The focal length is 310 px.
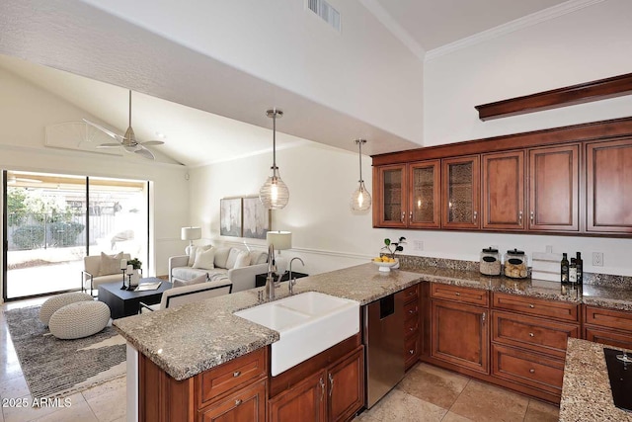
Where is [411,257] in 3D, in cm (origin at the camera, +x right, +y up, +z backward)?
(119, -58, -382)

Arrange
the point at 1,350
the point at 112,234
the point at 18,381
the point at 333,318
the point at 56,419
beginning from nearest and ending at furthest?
1. the point at 333,318
2. the point at 56,419
3. the point at 18,381
4. the point at 1,350
5. the point at 112,234

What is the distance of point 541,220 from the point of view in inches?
109

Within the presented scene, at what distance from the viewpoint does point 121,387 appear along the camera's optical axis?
289cm

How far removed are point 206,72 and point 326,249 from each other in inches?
150

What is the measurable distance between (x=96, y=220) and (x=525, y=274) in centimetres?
801

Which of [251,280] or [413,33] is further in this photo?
[251,280]

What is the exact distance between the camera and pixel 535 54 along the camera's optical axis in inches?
114

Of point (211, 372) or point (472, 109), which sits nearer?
point (211, 372)

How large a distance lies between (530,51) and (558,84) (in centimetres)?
41

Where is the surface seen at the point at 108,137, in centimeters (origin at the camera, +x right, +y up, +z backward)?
(-449, 158, -662)

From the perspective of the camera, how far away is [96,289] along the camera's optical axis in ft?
18.1

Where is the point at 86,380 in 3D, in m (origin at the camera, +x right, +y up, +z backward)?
(-2.24, -1.66, -2.99)

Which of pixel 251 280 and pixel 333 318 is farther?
pixel 251 280

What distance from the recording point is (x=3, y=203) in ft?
18.6

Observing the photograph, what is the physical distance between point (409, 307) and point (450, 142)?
5.95ft

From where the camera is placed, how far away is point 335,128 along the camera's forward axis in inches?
107

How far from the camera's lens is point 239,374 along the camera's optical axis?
1.55 metres

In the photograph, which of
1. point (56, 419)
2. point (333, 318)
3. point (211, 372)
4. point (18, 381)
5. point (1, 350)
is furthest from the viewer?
point (1, 350)

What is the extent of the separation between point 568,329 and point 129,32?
342 centimetres

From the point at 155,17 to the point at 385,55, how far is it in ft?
6.80

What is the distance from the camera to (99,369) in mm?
3199

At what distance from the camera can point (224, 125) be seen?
18.4 feet
